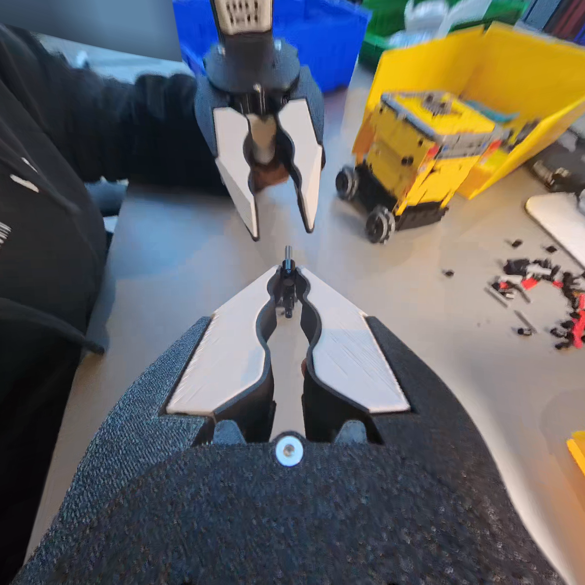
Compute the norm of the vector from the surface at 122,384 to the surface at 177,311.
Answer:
Approximately 71 mm
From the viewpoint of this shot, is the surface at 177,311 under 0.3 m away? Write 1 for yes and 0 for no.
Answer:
1
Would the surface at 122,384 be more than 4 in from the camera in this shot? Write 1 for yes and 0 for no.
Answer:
1
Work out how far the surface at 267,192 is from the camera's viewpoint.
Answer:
Approximately 325 mm
